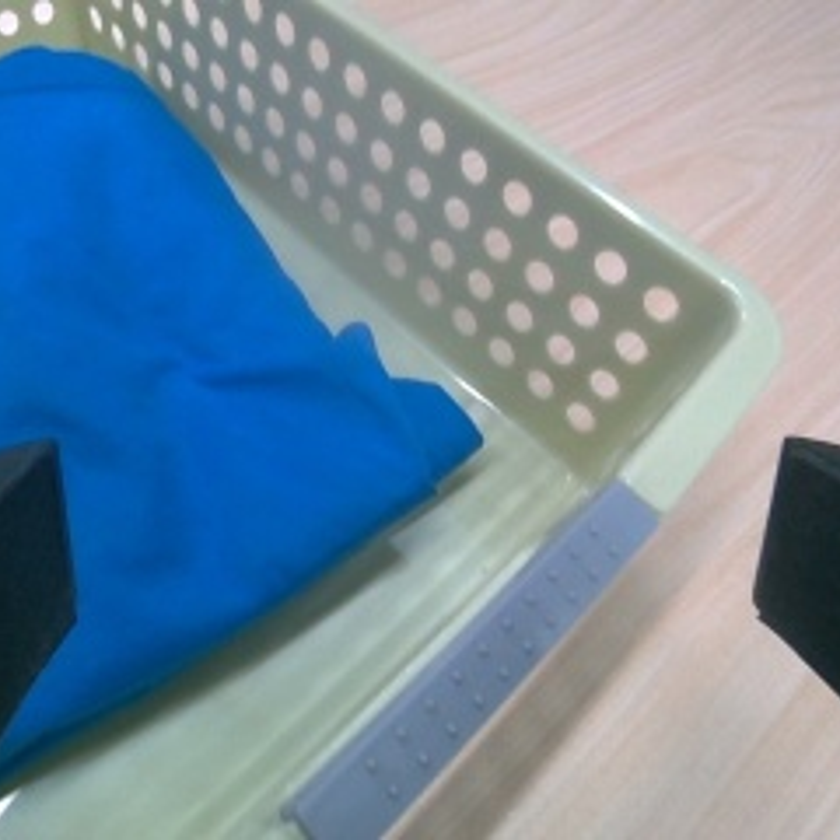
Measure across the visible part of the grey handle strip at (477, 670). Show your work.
Physical size ~ 1.1 cm
Edge pixels: (452, 644), (506, 699)
Apparent size = sqrt((506 - 452)**2 + (699 - 644)**2) = 77 px
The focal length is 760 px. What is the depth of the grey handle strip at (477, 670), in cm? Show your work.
Depth = focal length * physical size / apparent size = 760 * 1.1 / 77 = 10.9 cm
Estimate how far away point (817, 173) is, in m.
0.339
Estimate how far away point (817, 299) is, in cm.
29.2
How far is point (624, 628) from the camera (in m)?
0.209
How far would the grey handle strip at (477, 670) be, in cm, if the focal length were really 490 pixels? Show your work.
Depth = focal length * physical size / apparent size = 490 * 1.1 / 77 = 7.0 cm
